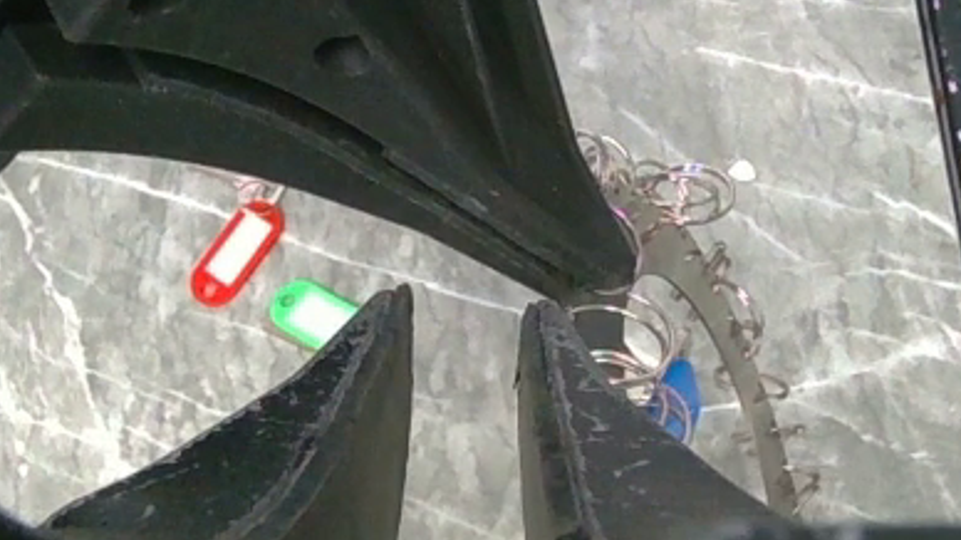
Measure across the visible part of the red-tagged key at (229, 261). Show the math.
Actual size ≈ 4.9 cm
Edge pixels: (199, 301), (273, 205)
Apparent size = √((273 - 199)² + (301 - 205)²) = 121 px
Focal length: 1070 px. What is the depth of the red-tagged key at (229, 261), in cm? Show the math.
Distance = focal length · actual size / apparent size = 1070 · 4.9 / 121 = 43.3 cm
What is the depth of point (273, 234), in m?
0.441
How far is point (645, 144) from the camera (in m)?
0.421
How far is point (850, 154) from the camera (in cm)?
39.8
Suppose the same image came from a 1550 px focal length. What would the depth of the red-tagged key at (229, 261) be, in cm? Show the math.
Distance = focal length · actual size / apparent size = 1550 · 4.9 / 121 = 62.8 cm
